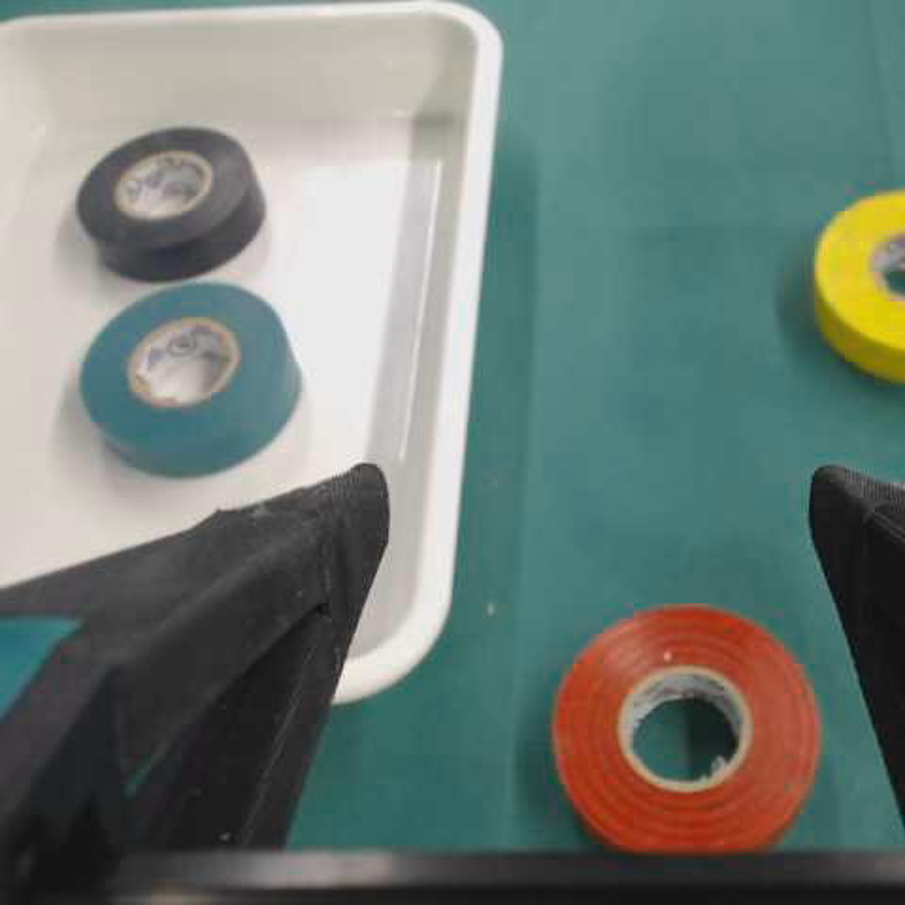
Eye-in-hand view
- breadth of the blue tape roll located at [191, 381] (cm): 7
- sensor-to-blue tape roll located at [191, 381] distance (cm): 43
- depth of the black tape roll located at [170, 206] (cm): 47
